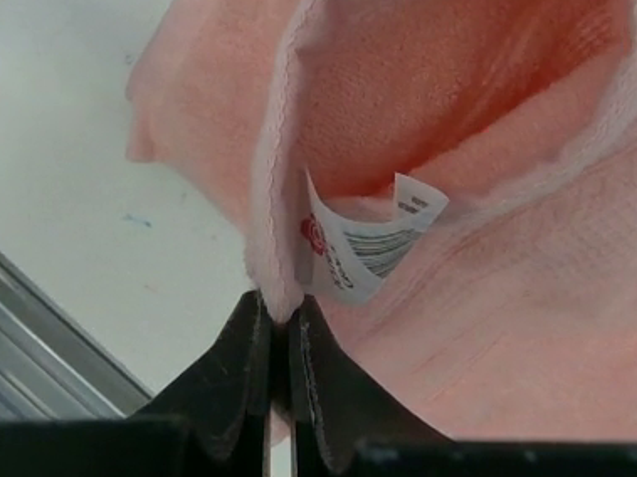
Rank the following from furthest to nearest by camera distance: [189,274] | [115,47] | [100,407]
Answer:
[100,407], [189,274], [115,47]

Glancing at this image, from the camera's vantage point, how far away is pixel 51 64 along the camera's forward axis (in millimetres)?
309

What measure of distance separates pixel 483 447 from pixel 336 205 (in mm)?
100

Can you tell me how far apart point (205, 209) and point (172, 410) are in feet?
0.777

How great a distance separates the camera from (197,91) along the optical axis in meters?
0.288

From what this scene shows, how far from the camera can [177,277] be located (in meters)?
0.334

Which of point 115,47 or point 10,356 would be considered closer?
point 115,47

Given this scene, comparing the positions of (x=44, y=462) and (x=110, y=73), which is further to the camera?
(x=110, y=73)

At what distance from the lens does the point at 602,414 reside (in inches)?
10.78

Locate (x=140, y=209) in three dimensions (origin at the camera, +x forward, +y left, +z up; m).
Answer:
(0.325, 0.089, 0.015)

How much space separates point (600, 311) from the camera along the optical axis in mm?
235

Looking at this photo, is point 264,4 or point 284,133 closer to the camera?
point 284,133

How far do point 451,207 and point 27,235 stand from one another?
0.291 m

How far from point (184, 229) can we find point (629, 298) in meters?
0.196

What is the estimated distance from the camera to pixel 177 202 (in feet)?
1.040

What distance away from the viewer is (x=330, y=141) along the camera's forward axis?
135 millimetres

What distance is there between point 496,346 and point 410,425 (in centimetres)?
18.4

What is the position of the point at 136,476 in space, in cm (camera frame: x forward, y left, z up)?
(3.2, 0.9, -1.2)

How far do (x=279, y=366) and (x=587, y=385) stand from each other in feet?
0.678

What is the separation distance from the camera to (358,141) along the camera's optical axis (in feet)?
0.456

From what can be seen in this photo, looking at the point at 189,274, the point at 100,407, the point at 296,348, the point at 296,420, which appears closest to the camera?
the point at 296,420

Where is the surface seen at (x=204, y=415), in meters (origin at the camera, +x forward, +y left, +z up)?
(0.080, 0.014, -0.021)

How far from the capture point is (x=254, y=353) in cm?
10.3
